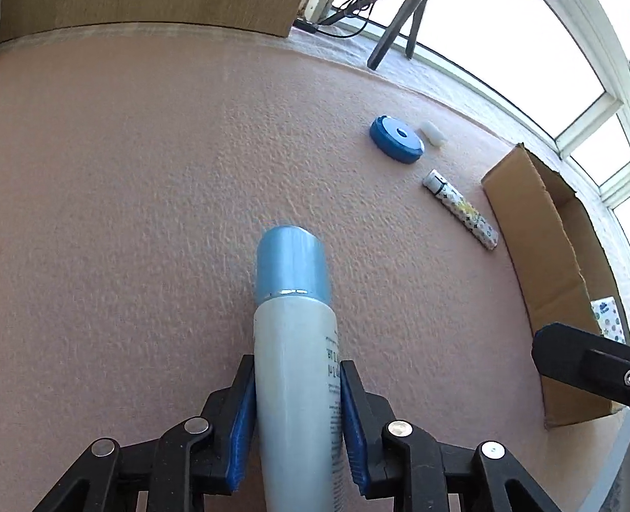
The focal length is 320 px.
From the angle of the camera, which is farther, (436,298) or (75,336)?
(436,298)

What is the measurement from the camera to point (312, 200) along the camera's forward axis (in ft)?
0.605

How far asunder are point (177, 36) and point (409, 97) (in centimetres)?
27.4

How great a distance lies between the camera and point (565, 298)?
19.0cm

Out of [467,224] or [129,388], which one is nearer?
[129,388]

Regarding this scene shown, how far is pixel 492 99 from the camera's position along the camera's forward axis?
0.593 m

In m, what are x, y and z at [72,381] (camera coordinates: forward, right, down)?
(0.089, -0.094, 0.047)

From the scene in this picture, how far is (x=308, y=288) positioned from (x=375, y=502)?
10.5 cm

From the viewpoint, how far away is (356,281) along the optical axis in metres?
0.167

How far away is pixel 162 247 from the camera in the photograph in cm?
13.3

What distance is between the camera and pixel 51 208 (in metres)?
0.117

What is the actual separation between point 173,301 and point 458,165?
0.297 meters

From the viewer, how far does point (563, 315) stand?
189 millimetres

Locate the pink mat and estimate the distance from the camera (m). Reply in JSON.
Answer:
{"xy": [92, 243], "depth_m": 0.119}

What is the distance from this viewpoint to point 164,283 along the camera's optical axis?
0.412 ft

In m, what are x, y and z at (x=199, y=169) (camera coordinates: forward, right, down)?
(0.164, -0.064, -0.050)

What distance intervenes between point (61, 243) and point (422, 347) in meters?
0.194

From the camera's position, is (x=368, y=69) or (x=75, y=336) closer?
(x=75, y=336)
